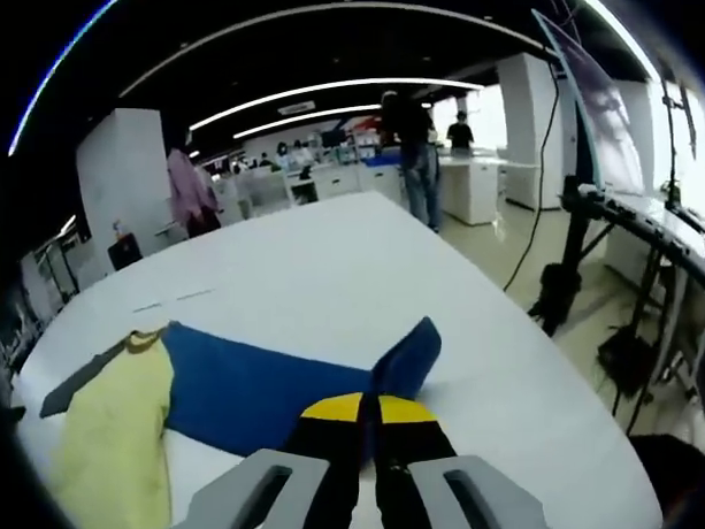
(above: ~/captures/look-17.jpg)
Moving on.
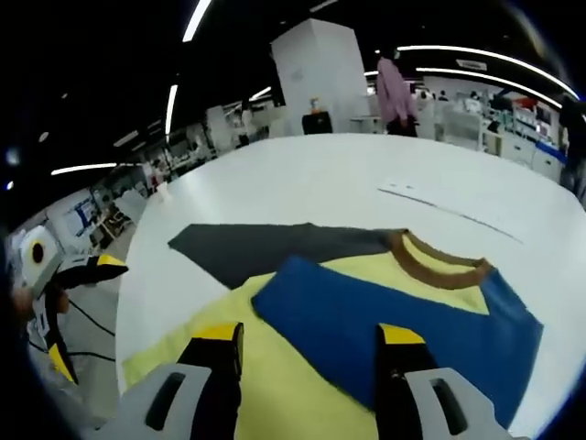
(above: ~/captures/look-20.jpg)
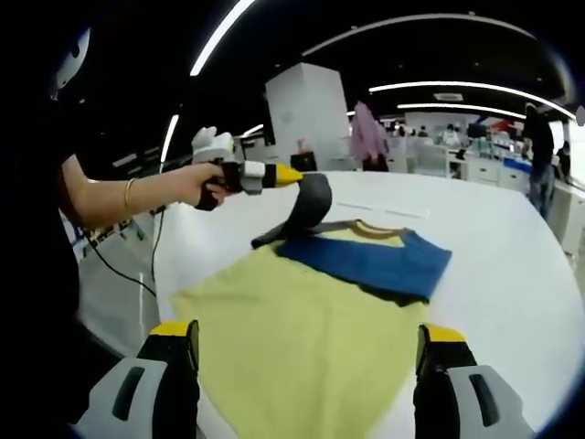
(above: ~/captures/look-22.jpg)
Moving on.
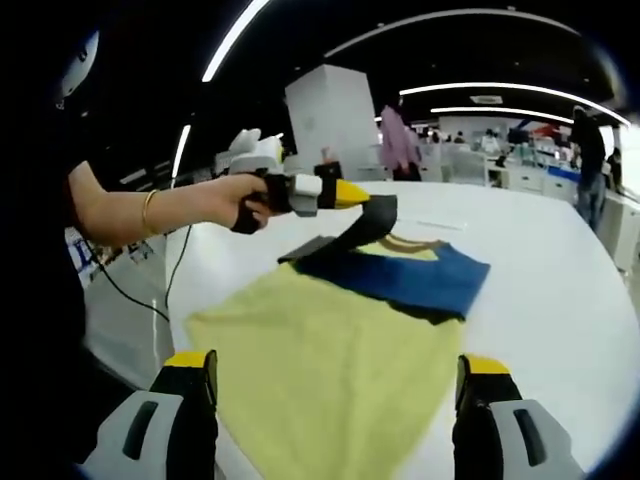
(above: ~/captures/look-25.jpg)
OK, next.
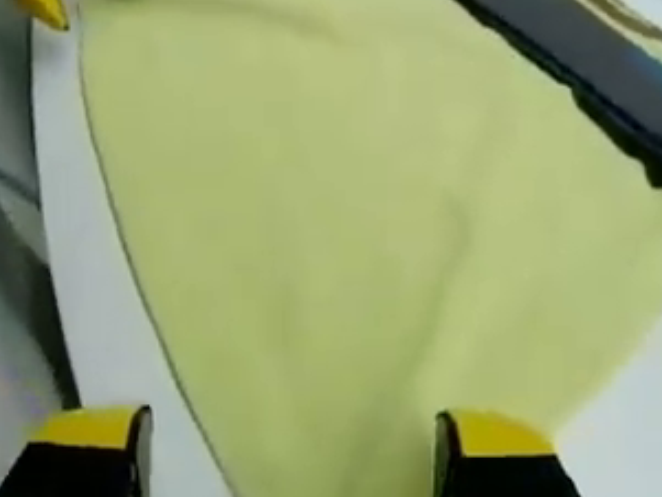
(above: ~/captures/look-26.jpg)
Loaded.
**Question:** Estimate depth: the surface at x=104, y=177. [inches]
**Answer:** around 7.3 inches

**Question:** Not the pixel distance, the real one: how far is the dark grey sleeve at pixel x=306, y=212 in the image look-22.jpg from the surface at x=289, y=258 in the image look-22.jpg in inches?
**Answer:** around 3.7 inches

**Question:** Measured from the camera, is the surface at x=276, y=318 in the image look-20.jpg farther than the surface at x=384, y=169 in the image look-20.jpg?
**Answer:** no

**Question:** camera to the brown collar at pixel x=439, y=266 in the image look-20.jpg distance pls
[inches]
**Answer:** around 6.8 inches

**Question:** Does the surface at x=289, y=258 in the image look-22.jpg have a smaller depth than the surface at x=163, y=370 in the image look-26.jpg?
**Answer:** no

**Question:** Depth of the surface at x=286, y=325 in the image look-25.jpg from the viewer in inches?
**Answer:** around 10.4 inches

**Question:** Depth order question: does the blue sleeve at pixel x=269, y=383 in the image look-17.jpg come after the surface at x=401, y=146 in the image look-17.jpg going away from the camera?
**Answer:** no

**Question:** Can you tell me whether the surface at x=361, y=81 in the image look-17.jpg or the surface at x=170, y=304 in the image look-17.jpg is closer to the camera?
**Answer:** the surface at x=170, y=304 in the image look-17.jpg

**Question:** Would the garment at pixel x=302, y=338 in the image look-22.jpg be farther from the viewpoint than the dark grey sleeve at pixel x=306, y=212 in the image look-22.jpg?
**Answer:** no

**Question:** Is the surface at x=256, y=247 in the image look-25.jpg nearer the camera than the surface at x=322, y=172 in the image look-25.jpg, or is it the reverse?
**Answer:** the surface at x=256, y=247 in the image look-25.jpg

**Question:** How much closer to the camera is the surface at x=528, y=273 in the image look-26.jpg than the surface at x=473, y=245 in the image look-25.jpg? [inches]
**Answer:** 7.2 inches

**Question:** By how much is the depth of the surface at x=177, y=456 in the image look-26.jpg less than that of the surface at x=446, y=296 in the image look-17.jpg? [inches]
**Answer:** 6.5 inches

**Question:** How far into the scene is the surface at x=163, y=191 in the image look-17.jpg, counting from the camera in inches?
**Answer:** around 96.9 inches

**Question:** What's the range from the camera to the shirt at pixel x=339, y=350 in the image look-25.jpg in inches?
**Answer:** around 8.4 inches

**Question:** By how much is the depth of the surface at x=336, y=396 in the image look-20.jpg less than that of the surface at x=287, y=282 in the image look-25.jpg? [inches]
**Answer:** 9.9 inches

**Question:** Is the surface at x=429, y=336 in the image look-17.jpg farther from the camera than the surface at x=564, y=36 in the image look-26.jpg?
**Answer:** no

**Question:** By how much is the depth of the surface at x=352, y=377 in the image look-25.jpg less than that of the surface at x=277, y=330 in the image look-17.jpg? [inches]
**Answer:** 4.3 inches

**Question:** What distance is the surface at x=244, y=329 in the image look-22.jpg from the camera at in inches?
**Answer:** around 8.8 inches

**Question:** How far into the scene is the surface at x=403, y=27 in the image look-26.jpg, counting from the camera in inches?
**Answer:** around 9.8 inches

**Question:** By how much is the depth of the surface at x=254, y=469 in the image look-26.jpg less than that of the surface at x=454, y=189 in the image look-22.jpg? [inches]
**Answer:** 18.0 inches

